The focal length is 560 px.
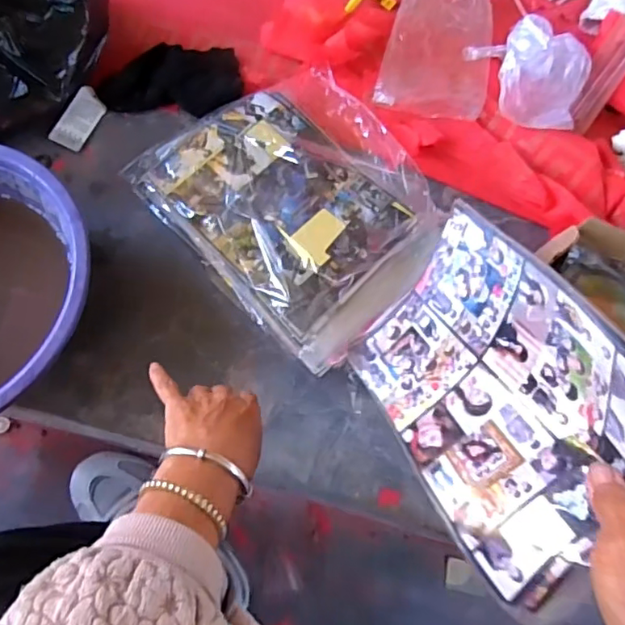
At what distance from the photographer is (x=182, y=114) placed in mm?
666

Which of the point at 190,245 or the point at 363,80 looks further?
the point at 363,80

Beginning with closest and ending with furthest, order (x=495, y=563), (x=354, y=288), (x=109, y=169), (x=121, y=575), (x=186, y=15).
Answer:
(x=121, y=575)
(x=495, y=563)
(x=354, y=288)
(x=109, y=169)
(x=186, y=15)

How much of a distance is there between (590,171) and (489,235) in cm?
27.5

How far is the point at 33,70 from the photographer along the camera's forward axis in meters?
0.603

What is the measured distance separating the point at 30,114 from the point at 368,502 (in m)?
0.576

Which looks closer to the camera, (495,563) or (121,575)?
(121,575)

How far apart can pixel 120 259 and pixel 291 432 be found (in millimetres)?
272

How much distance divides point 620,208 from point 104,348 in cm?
58.6

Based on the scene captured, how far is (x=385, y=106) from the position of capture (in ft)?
2.228

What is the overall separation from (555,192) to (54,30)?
599mm

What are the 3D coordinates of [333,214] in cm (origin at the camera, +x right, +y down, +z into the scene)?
(2.2, -11.0, 61.6)

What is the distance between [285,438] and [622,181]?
1.527 feet

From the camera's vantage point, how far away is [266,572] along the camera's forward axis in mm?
700

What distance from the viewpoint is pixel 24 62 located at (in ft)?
1.955

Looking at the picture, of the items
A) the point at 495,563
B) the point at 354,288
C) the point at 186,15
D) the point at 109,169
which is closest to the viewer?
the point at 495,563

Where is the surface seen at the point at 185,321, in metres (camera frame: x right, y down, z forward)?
(-0.139, 0.009, 0.601)

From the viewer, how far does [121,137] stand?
0.657 metres

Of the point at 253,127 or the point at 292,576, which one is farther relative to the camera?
the point at 292,576

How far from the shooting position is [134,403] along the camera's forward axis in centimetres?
55.8

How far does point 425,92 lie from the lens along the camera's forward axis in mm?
684

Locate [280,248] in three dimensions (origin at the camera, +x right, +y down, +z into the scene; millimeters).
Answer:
(-35, -70, 597)

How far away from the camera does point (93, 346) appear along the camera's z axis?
58.2 cm
